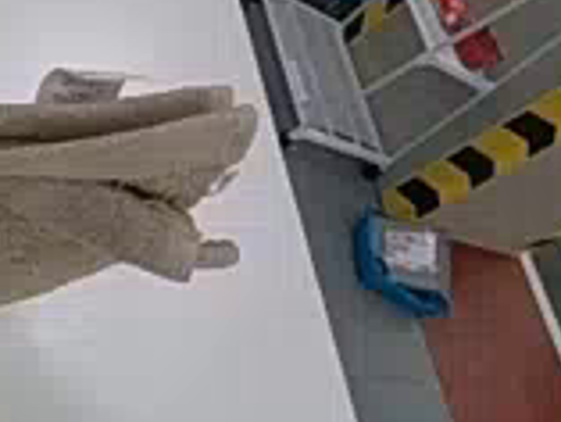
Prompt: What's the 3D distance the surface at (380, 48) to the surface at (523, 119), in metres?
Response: 0.581 metres.

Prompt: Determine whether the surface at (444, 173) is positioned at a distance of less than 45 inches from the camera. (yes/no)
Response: No.

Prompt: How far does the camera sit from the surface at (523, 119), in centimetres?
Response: 210.6 centimetres.

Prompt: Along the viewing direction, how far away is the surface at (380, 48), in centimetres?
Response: 249.5 centimetres.

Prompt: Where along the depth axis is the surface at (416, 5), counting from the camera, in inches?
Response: 79.1 inches.

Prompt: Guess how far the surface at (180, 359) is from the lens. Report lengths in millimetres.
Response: 406 millimetres.

